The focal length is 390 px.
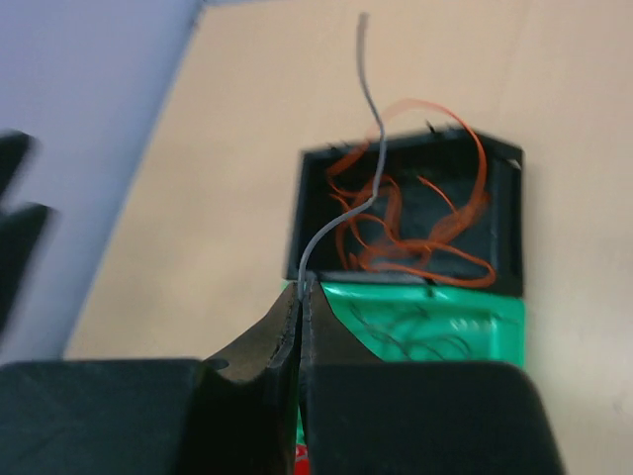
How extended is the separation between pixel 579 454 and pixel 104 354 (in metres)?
0.579

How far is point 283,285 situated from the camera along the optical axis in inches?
17.23

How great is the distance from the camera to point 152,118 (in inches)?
26.25

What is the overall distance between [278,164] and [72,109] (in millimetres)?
336

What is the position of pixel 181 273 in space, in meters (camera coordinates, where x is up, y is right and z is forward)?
(-0.045, -0.186, 0.529)

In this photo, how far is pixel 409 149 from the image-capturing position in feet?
1.084

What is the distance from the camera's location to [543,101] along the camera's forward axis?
347 mm

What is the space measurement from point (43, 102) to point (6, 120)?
0.170 ft

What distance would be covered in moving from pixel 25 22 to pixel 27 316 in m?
0.411

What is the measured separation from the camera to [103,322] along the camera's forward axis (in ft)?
1.934

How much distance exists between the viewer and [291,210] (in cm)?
46.2

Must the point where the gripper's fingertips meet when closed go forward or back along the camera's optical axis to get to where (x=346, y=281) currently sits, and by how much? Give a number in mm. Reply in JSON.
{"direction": "forward", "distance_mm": 172}

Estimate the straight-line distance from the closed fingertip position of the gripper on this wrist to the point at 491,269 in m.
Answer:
0.192

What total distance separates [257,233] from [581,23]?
38.5cm

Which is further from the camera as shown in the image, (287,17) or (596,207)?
(287,17)

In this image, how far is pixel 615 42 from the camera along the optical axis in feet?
1.084

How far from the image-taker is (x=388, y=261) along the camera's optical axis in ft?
1.225

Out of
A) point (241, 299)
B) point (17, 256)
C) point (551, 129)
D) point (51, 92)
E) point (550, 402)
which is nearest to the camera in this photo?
point (17, 256)

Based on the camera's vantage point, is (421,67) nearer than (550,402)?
No

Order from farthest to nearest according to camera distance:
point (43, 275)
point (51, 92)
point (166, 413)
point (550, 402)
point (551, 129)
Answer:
1. point (43, 275)
2. point (51, 92)
3. point (551, 129)
4. point (550, 402)
5. point (166, 413)

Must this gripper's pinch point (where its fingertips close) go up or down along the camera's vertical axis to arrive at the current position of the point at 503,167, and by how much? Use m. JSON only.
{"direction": "up", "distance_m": 0.077}

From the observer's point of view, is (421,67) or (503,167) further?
(421,67)

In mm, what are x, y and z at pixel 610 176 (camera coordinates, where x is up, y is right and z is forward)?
(50, 231, 306)

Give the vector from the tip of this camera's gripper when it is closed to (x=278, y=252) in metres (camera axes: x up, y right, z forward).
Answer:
(0.005, -0.041, 0.305)

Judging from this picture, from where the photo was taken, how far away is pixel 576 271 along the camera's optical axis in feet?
0.988

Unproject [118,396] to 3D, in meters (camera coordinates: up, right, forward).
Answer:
(-0.013, -0.017, 0.032)

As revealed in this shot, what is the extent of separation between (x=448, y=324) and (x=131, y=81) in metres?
0.603
